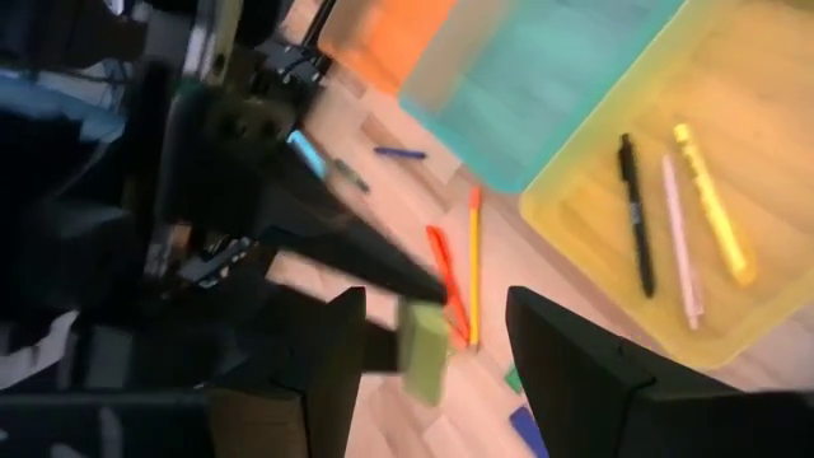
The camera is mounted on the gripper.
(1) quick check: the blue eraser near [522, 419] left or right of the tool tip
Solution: Right
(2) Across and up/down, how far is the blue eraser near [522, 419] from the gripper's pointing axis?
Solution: 10.4 centimetres to the right, 25.8 centimetres down
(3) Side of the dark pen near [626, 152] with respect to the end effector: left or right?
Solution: Right
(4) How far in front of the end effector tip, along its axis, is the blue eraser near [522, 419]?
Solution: Around 21.5 centimetres
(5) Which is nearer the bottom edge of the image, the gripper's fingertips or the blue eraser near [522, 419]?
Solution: The blue eraser near [522, 419]
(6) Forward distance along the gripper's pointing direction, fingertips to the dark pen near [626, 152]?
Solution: Around 27.1 centimetres
